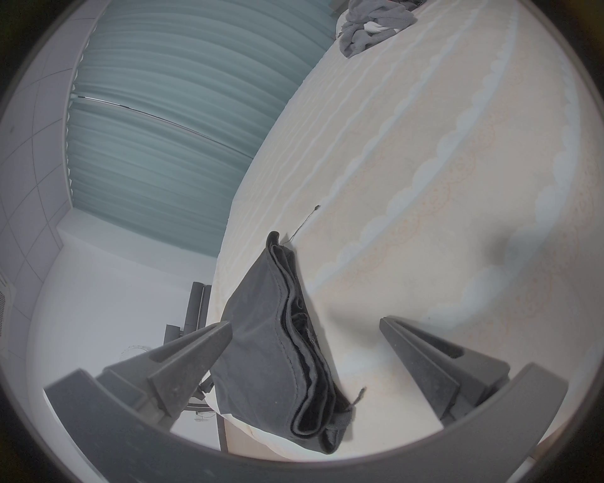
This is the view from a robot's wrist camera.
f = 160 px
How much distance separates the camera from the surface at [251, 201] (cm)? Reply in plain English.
Measured from the camera, the surface at [251, 201] is 55 cm away.
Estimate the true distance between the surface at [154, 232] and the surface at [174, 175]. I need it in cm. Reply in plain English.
The segment joining the surface at [154, 232] and the surface at [174, 175] has a length of 99 cm.
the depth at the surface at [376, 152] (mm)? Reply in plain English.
The distance between the lens and the surface at [376, 152] is 136 mm.
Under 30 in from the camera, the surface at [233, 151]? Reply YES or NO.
NO.
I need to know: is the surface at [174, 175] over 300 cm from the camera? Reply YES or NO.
NO.
